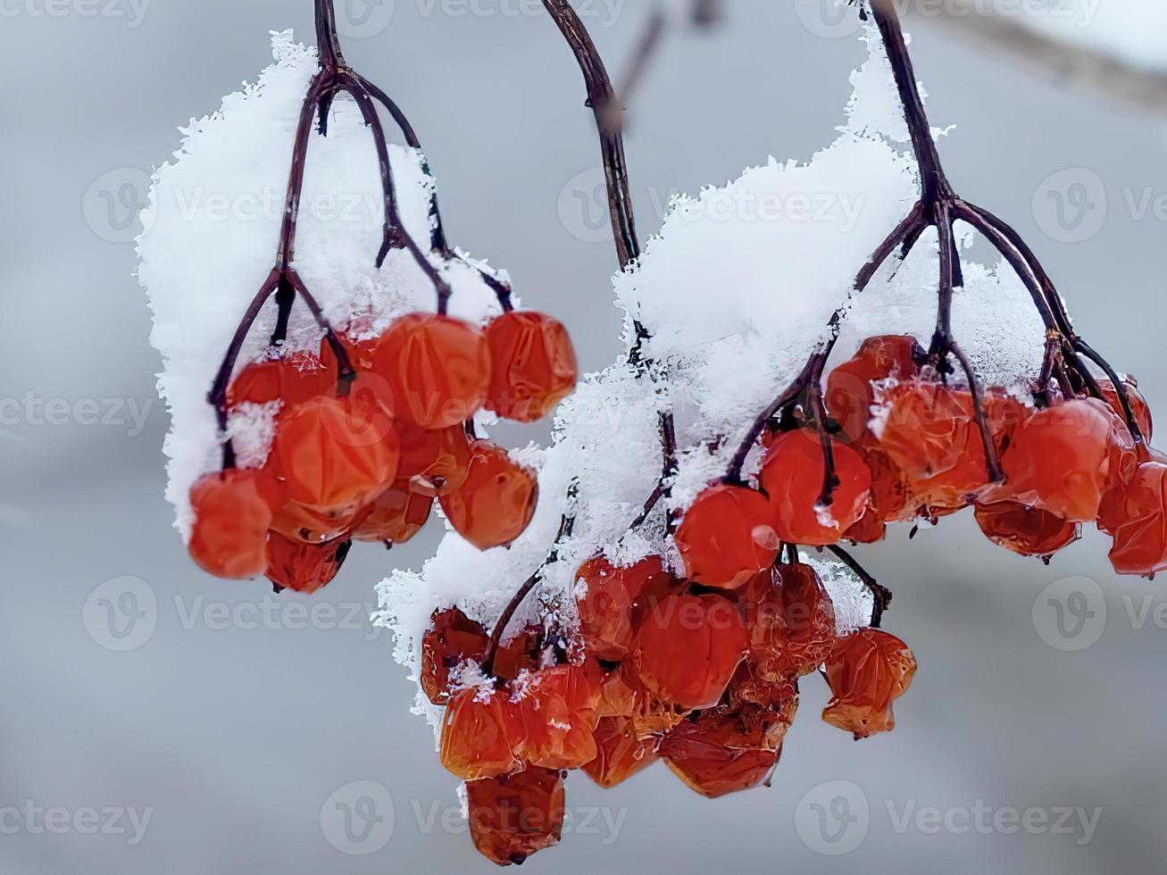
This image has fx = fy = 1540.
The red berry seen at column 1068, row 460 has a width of 0.3 in.
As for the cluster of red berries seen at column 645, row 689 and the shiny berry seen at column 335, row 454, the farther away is the cluster of red berries.
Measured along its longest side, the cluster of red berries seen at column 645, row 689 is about 1.5 in.
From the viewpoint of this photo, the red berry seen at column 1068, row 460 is 4.5 in away.
